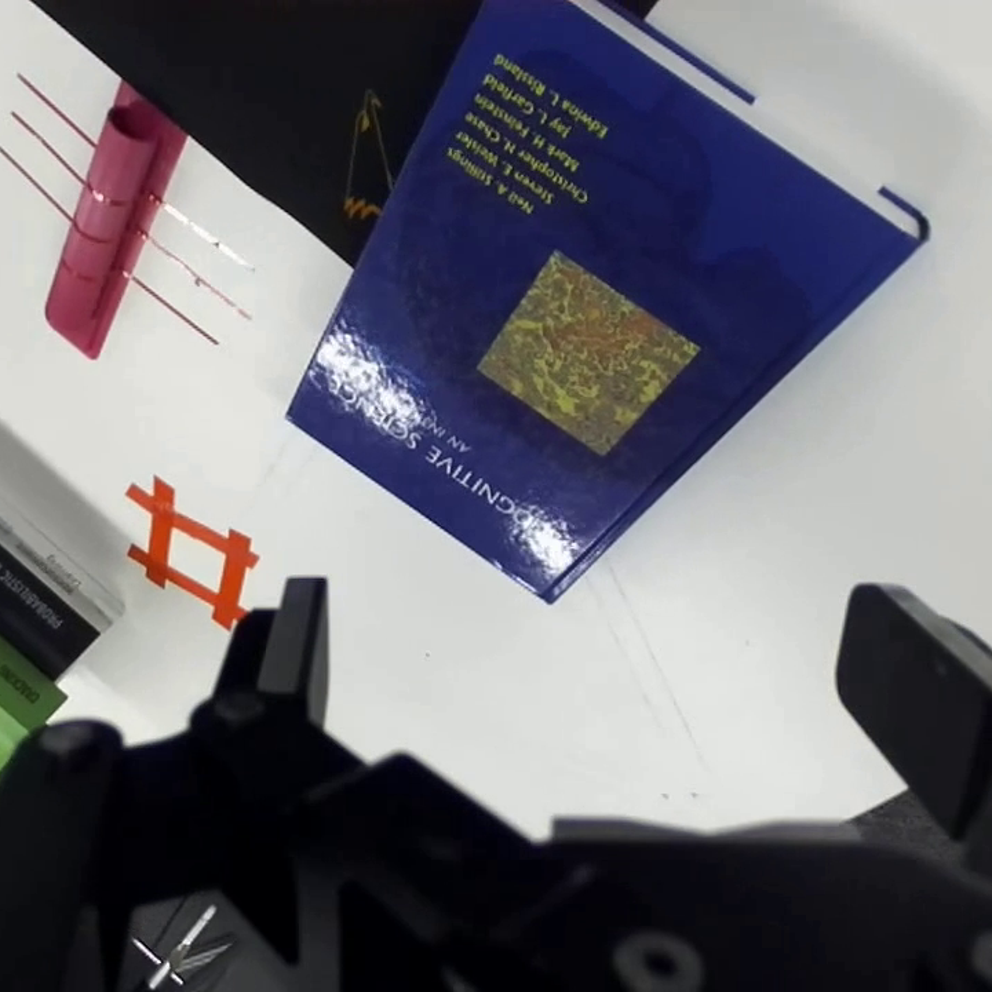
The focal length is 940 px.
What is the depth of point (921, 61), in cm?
33.9
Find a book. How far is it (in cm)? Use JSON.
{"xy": [620, 259], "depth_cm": 39.3}
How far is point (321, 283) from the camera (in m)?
0.511
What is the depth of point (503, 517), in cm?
50.2
